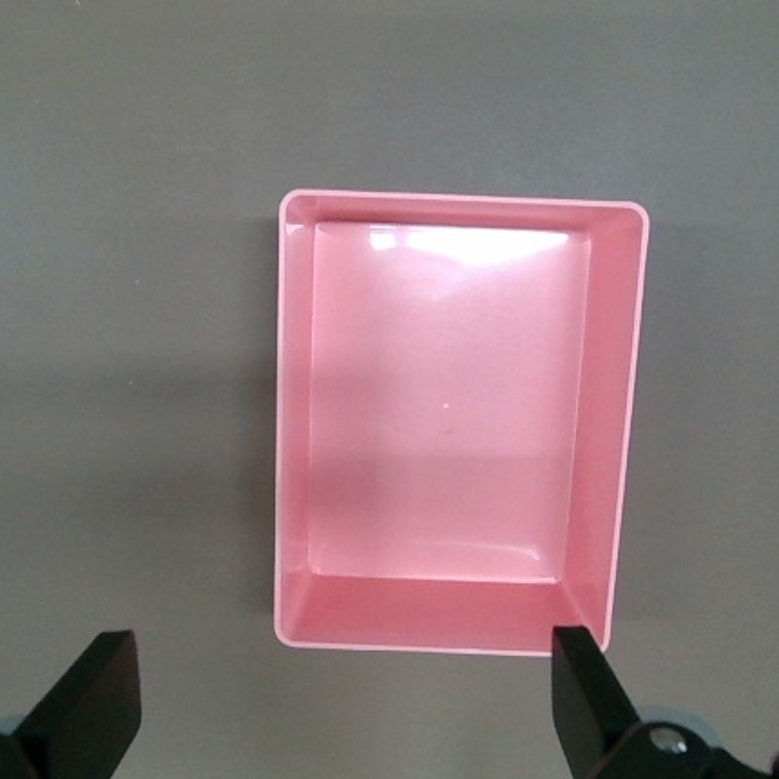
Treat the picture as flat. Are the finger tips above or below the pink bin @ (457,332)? Below.
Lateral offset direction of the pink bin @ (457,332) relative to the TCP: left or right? Right.
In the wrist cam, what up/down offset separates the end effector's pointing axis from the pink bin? Up 5.5 centimetres.
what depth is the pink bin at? 56.4 centimetres.
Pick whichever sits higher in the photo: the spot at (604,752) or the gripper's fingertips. The gripper's fingertips.
